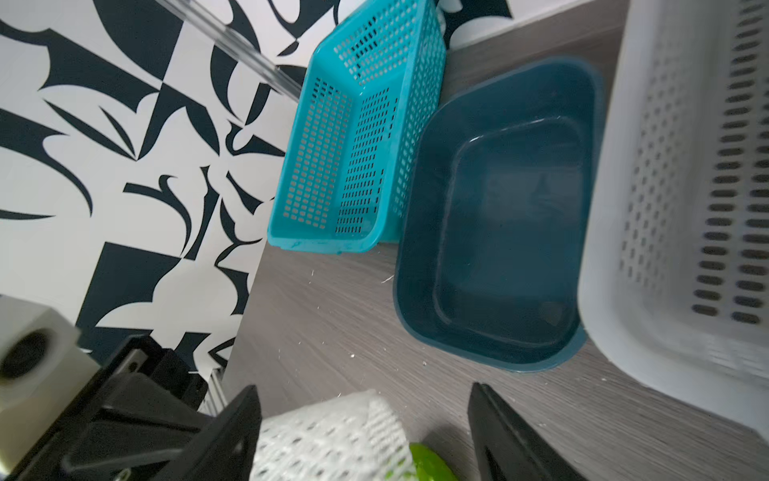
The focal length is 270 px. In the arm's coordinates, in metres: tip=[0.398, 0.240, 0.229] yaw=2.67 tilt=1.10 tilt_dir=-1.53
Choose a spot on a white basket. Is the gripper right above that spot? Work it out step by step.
White basket: at (674, 279)
Going straight down, the gripper lands at: (542, 385)
Error right in the image ≈ 0.101 m
Error up in the image ≈ 0.064 m
Image right, in the arm's axes = (cos(yaw), sin(yaw)) = (cos(2.67), sin(2.67)) = (-0.891, 0.454)
Image up, in the arm's axes = (-sin(yaw), cos(yaw)) = (-0.454, -0.891)
Move = error right * image right + error up * image up = 0.101 * (-0.891, 0.454) + 0.064 * (-0.454, -0.891) = (-0.119, -0.011) m
Target = tip + move = (0.398, 0.240) + (-0.119, -0.011) = (0.279, 0.229) m
Distance to move = sqrt((-0.119)^2 + (-0.011)^2) = 0.120 m
Lined up (within 0.02 m)? 0.120 >= 0.02, so no
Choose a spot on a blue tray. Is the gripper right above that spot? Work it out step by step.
Blue tray: at (487, 271)
Going straight down, the gripper lands at: (542, 385)
Error right in the image ≈ -0.027 m
Error up in the image ≈ 0.101 m
Image right, in the arm's axes = (cos(yaw), sin(yaw)) = (cos(2.67), sin(2.67)) = (-0.891, 0.454)
Image up, in the arm's axes = (-sin(yaw), cos(yaw)) = (-0.454, -0.891)
Move = error right * image right + error up * image up = -0.027 * (-0.891, 0.454) + 0.101 * (-0.454, -0.891) = (-0.022, -0.102) m
Target = tip + move = (0.398, 0.240) + (-0.022, -0.102) = (0.376, 0.138) m
Distance to move = sqrt((-0.022)^2 + (-0.102)^2) = 0.104 m
Lined up (within 0.02 m)? 0.104 >= 0.02, so no
